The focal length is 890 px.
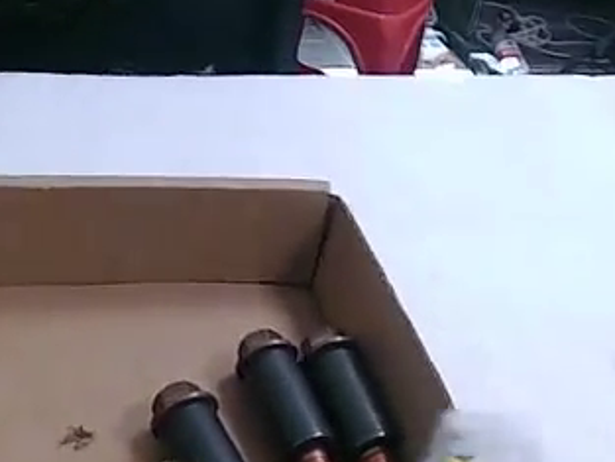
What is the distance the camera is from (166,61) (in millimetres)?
782

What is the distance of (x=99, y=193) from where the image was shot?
10.80 inches

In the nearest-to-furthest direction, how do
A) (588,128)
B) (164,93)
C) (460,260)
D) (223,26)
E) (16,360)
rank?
1. (16,360)
2. (460,260)
3. (164,93)
4. (588,128)
5. (223,26)

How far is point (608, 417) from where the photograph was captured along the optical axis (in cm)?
31.4

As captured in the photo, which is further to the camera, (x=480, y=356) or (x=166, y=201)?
(x=480, y=356)

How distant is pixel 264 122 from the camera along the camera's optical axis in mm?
423

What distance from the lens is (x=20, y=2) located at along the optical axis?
68.9 cm

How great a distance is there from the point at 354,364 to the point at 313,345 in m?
0.01

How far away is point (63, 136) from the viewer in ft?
1.24

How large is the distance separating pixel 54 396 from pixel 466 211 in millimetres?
210

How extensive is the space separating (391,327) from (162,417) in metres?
0.07

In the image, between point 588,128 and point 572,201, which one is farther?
point 588,128

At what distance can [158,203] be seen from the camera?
28.3 cm

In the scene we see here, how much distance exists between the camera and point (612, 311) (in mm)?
364

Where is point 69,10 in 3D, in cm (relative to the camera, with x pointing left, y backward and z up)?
(18.9, -71.1, 17.4)

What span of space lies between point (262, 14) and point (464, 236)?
0.49 m

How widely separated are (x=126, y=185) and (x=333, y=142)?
163 millimetres

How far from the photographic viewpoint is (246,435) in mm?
263

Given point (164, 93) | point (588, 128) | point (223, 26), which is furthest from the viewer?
point (223, 26)

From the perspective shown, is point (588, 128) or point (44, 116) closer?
point (44, 116)

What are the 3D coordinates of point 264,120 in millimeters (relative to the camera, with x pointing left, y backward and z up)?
(21, -425, 52)

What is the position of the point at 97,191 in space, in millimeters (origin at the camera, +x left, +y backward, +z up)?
(65, -274, 12)

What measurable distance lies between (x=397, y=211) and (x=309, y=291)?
8.5cm
